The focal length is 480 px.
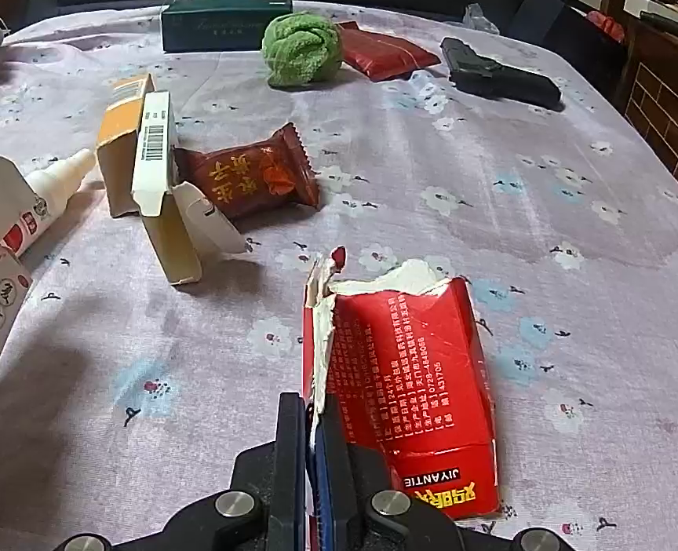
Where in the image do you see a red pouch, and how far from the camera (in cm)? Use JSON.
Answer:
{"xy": [383, 49], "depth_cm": 45.7}

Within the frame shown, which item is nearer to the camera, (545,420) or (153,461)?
(153,461)

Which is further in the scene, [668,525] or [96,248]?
[96,248]

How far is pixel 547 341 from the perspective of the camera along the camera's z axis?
0.656ft

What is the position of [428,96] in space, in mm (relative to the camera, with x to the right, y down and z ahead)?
(81, -158, 401)

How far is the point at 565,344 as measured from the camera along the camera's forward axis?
200 mm

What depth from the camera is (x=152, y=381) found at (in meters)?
0.17

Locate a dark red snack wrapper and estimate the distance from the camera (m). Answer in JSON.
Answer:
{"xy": [252, 180], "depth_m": 0.231}

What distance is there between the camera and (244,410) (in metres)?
0.16

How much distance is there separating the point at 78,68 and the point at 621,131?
572 mm

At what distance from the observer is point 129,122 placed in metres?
0.21

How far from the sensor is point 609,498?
0.14 m

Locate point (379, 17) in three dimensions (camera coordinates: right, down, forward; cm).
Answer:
(6.2, -35.6, 59.9)

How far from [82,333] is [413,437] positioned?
13.6cm

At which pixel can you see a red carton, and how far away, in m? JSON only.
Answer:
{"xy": [406, 367], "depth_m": 0.148}

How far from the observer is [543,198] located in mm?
292

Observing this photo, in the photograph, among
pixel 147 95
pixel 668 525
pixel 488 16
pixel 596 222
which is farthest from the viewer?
pixel 488 16

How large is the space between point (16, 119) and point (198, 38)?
0.22m

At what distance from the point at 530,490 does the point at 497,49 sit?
59.7 cm

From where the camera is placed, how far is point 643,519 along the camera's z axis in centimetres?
13.6
